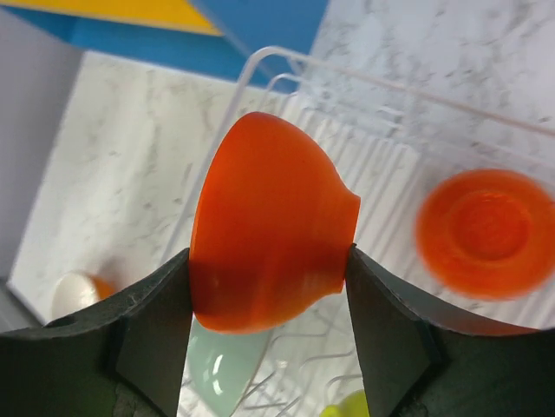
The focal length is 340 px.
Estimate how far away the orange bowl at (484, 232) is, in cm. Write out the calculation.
Real size ≈ 9.7 cm
Edges: (485, 169), (485, 298)
Apparent size = 298 − 169 = 129 px
Depth = focal length × real size ÷ apparent size = 340 × 9.7 ÷ 129 = 25.6 cm
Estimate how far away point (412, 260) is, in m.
0.33
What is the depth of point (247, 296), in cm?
12.3
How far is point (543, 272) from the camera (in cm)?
23.3
